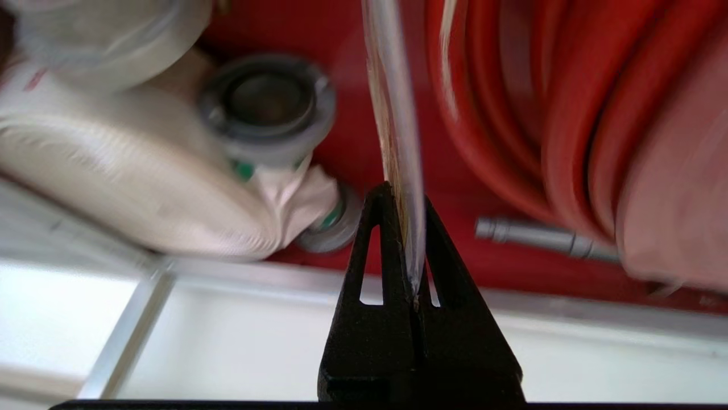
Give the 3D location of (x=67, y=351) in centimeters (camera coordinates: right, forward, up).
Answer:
(-41.0, 50.3, -20.2)

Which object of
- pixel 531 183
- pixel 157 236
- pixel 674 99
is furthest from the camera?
pixel 157 236

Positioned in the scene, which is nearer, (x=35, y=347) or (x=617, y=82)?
(x=617, y=82)

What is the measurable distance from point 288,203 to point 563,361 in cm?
34.1

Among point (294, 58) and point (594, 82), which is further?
point (294, 58)

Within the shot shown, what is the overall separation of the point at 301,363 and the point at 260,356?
0.055m

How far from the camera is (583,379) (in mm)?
391

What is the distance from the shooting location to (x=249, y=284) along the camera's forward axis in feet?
1.483

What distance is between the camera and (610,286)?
1.455 ft

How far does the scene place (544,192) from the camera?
26.2 cm

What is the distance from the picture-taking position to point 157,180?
1.033ft

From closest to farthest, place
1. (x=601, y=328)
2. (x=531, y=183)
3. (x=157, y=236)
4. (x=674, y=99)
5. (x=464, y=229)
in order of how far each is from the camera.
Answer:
(x=674, y=99) → (x=531, y=183) → (x=601, y=328) → (x=157, y=236) → (x=464, y=229)

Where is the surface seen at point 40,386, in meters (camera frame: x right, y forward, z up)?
(-0.433, 0.488, -0.244)

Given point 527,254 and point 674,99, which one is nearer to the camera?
point 674,99

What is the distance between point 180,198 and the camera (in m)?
0.345

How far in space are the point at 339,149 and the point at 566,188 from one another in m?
0.307

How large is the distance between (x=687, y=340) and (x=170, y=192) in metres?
0.527

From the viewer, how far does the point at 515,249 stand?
48.3 centimetres

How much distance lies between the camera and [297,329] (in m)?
0.447

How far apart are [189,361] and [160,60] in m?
0.409

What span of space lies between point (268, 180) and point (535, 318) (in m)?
0.307

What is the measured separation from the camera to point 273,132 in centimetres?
28.5

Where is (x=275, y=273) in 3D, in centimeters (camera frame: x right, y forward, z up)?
(-11.1, 45.4, -8.5)
